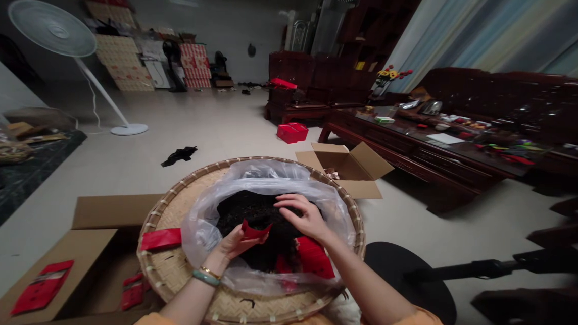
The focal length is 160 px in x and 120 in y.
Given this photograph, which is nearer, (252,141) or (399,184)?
(399,184)

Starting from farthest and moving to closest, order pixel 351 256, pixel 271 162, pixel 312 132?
pixel 312 132
pixel 271 162
pixel 351 256

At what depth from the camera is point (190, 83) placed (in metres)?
4.128

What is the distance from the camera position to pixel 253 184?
0.456 m

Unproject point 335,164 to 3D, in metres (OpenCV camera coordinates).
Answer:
(0.412, 0.023, 1.470)

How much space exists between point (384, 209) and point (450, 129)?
3.490ft

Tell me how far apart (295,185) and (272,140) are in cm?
146.2

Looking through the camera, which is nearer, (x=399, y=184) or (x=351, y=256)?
(x=351, y=256)

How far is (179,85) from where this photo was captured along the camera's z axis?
3.793 m

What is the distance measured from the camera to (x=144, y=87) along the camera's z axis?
3.475 meters

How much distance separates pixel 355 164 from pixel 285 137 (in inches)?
36.46

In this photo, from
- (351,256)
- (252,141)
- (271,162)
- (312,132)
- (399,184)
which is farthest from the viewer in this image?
(312,132)

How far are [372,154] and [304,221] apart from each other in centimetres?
97.6

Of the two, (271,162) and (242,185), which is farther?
(271,162)

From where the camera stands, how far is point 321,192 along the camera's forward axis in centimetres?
55.4

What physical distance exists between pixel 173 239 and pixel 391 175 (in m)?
1.596

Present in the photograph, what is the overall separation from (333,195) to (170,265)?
20.81 inches

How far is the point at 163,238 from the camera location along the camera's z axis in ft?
1.372

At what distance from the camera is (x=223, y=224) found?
453mm

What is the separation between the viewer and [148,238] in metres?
0.402

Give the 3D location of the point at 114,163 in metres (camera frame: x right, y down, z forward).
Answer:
(-1.772, 0.017, 1.429)

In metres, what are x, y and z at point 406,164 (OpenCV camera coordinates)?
(0.913, 0.024, 1.330)

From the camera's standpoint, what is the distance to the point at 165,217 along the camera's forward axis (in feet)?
1.667
